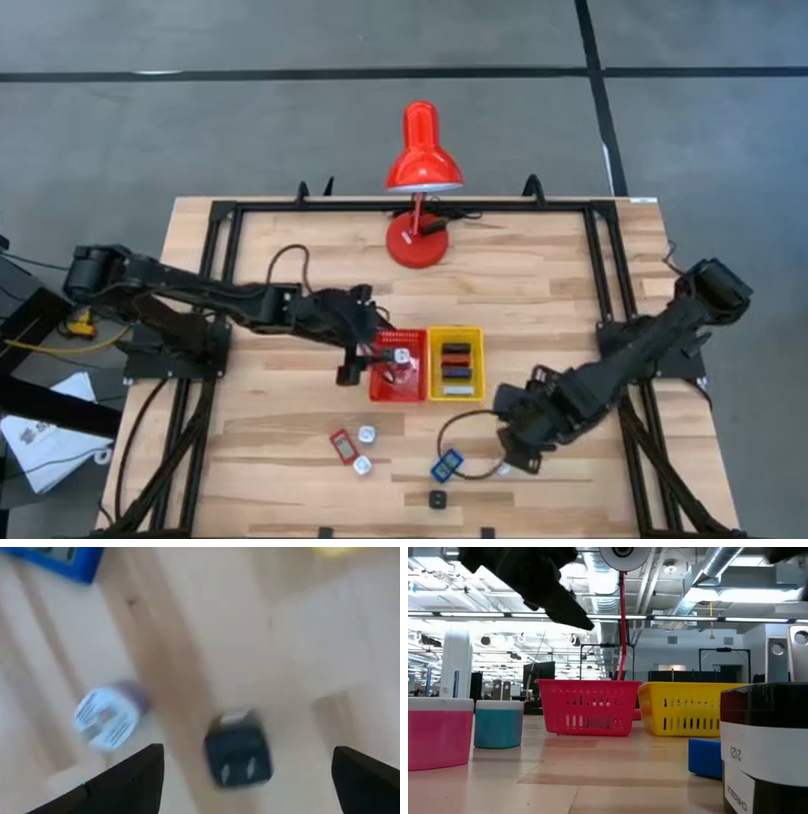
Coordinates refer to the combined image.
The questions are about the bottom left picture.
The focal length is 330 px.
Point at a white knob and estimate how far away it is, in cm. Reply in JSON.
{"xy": [107, 716], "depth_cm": 16.7}
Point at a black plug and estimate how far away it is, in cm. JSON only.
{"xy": [239, 750], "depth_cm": 16.2}
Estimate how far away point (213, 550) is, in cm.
18.2
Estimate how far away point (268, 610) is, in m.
0.19
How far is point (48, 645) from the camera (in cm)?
19.7
